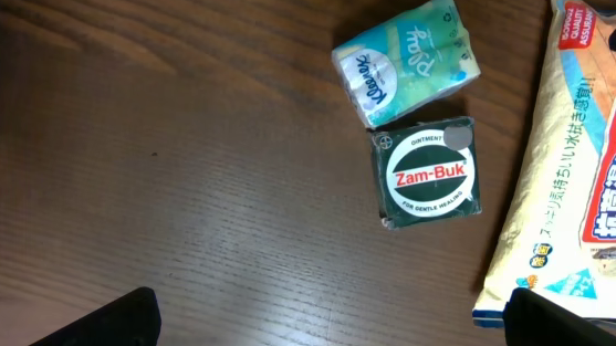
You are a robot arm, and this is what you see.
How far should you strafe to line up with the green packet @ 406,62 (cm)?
4.4 cm to the right or so.
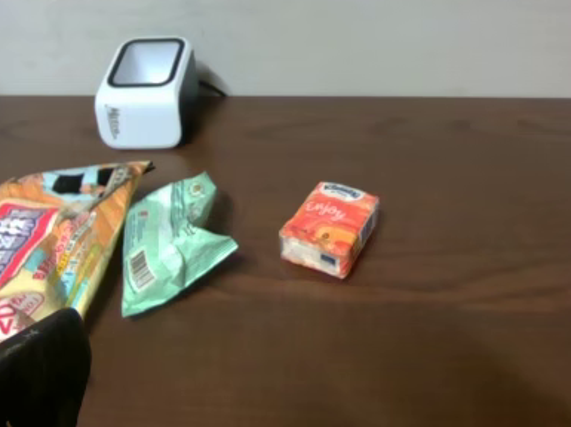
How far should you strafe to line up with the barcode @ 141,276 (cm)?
11.8 cm to the left or so.
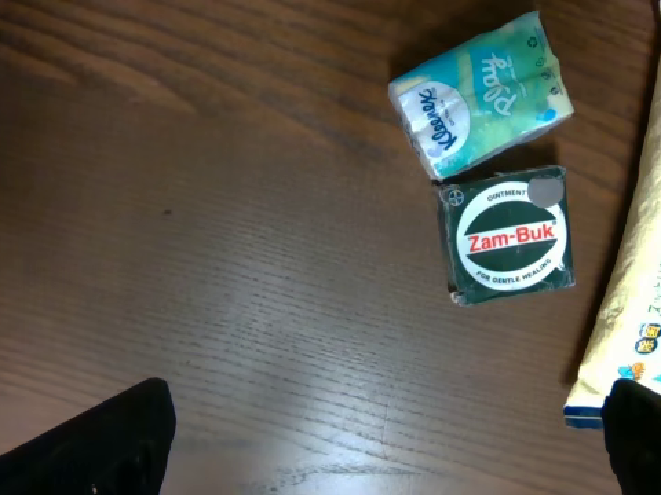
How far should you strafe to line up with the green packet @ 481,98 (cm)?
4.4 cm to the right or so.
